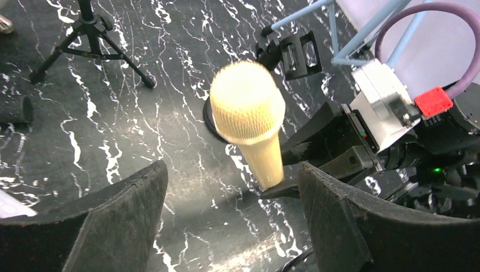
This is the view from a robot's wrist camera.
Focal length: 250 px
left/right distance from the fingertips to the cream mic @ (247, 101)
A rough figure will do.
The arm's lateral step to align the jaws with the cream mic is 1cm to the right.

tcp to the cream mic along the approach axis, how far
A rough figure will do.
Counting only the direction the gripper points, the cream mic is ahead of the jaw tips by 2cm.

